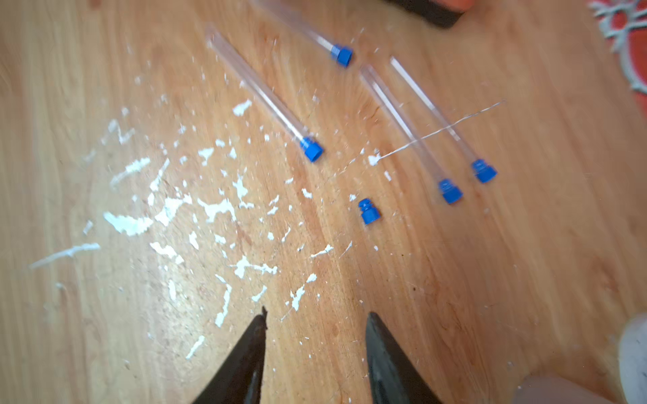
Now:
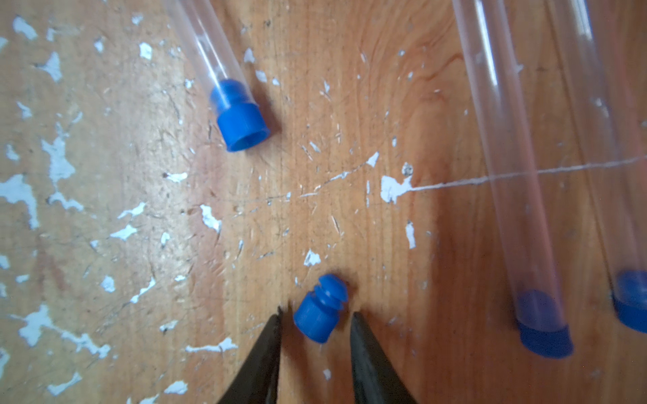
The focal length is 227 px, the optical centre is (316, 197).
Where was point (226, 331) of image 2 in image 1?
[326, 241]
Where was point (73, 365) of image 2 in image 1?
[261, 282]
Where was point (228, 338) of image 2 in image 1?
[328, 245]
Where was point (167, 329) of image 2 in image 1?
[300, 249]
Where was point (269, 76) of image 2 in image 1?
[314, 132]
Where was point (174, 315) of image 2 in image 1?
[302, 242]
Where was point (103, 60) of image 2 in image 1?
[251, 145]
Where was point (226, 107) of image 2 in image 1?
[307, 146]
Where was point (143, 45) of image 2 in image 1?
[265, 136]
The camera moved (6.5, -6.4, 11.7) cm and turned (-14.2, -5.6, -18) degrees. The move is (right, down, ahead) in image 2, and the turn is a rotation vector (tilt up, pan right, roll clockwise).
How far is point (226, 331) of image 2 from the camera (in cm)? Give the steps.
Match in image 1: (326, 241)
Lens distortion: small, but non-square pixels can throw off triangulation
Estimated depth ≈ 9.9 cm
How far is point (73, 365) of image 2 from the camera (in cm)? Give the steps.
Match in image 1: (261, 282)
Lens distortion: small, but non-square pixels can throw off triangulation
Estimated depth ≈ 9.8 cm
